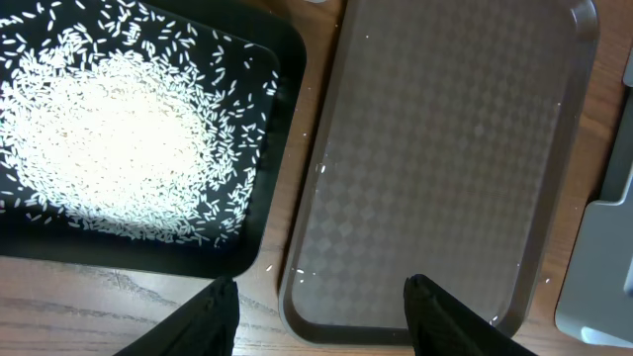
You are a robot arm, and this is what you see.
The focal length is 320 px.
My fingers need to get to the brown tray at (460,73). Left or right, up or down, forward or back, by how much each? Give it in centimetres. Just the number. Use signs: + is right and down and forward.
Answer: (+14.0, -2.6, +25.9)
Estimate the straight-line distance from the gripper tips to the black tray at (60,243). Give it in centimetres. Just the number.
Answer: 20.6
